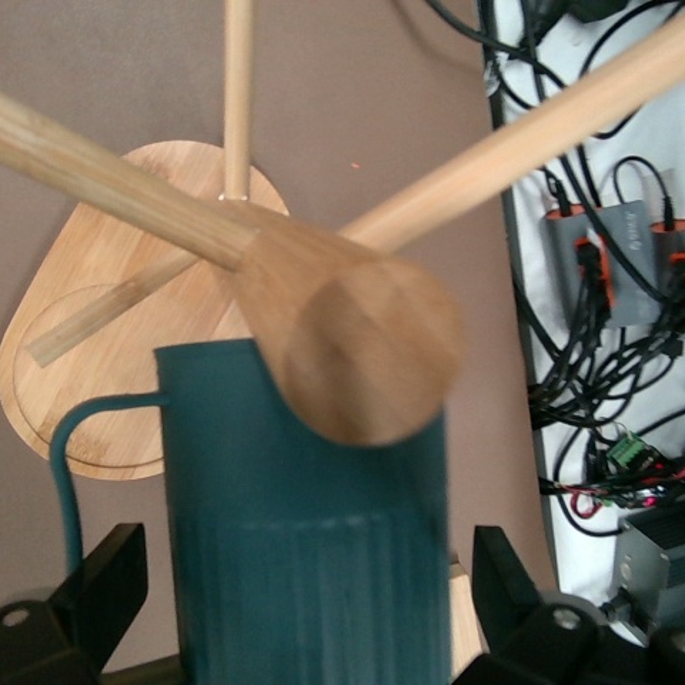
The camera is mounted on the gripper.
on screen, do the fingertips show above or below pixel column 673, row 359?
below
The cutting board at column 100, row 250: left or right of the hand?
left
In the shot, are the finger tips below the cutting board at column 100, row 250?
yes
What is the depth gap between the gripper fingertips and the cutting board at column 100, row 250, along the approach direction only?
roughly 0.157 meters
